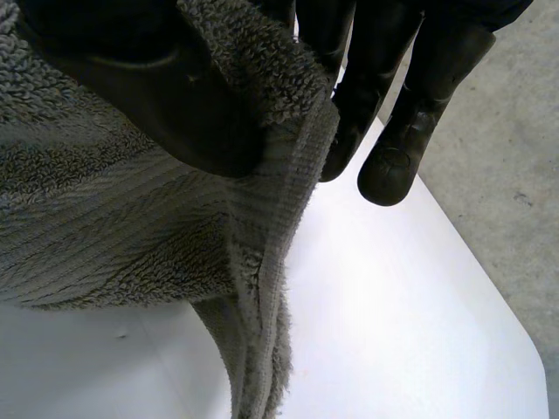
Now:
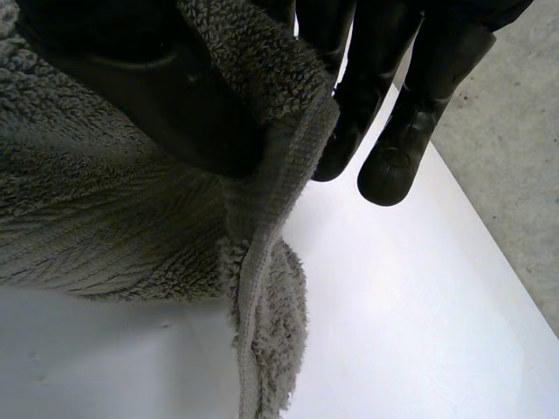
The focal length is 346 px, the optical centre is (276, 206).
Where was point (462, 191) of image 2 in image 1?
[429, 192]
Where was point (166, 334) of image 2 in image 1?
[123, 345]
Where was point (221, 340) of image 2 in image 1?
[180, 347]
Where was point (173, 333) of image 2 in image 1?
[131, 343]
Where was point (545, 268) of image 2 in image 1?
[509, 262]
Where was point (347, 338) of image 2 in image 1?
[309, 339]
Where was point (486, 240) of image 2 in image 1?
[453, 238]
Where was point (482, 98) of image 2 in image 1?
hidden
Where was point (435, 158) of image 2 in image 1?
hidden
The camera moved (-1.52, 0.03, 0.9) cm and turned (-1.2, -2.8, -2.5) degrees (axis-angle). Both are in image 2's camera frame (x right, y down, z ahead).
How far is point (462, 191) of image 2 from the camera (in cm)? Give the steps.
Match in image 1: (429, 192)
Lens distortion: small
With the camera's turn undone = (429, 192) rotated by (1.2, 2.8, 2.5) degrees = (450, 192)
Disparity in x = 450 − 462 = -12 px
Pixels from centre = 450 − 276 = 174 px
Depth = (focal length × move right − pixels from centre × move ahead) ÷ disparity = (346 × (-1.52) − 174 × 0.9) ÷ (-12) = (-525.92 − 156.6) ÷ (-12) = -682.52 ÷ (-12) = 56.9 cm
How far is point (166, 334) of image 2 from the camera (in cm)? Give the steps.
Match in image 1: (123, 345)
Lens distortion: small
With the camera's turn undone = (123, 345) rotated by (1.2, 2.8, 2.5) degrees = (138, 328)
Disparity in x = 138 − 166 = -28 px
Pixels from centre = 138 − 276 = -138 px
Depth = (focal length × move right − pixels from centre × move ahead) ÷ disparity = (346 × (-1.52) − (-138) × 0.9) ÷ (-28) = (-525.92 − (-124.2)) ÷ (-28) = -401.72 ÷ (-28) = 14.3 cm
